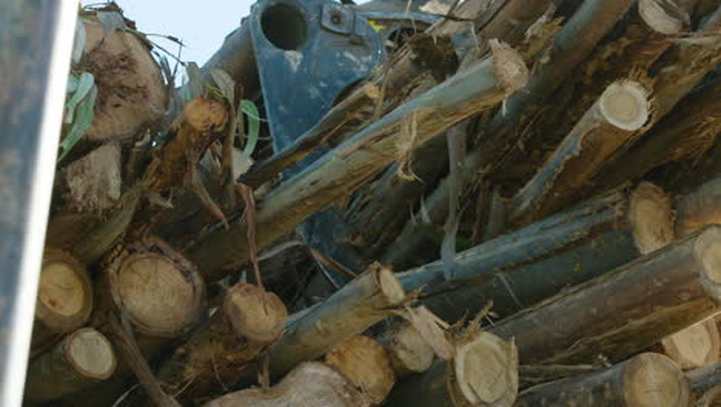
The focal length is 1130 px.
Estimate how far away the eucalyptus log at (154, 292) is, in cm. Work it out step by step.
Endpoints: (105, 291), (205, 291)
True size ≈ 27.7 cm
Apparent size = 205 - 105 = 100 px
Distance = focal length × true size / apparent size = 1130 × 27.7 / 100 = 313.0 cm
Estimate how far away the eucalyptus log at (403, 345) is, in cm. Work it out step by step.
Endpoints: (398, 324), (424, 371)
True size ≈ 15.9 cm
Apparent size = √((424 - 398)² + (371 - 324)²) = 54 px
Distance = focal length × true size / apparent size = 1130 × 15.9 / 54 = 332.7 cm
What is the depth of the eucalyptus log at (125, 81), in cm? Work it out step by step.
Endpoints: (96, 23), (96, 141)
True size ≈ 34.0 cm
Apparent size = 141 - 23 = 118 px
Distance = focal length × true size / apparent size = 1130 × 34.0 / 118 = 325.6 cm
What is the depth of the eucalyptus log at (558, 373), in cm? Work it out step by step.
Endpoints: (520, 385), (600, 368)
True size ≈ 24.4 cm
Apparent size = √((600 - 520)² + (385 - 368)²) = 82 px
Distance = focal length × true size / apparent size = 1130 × 24.4 / 82 = 336.2 cm
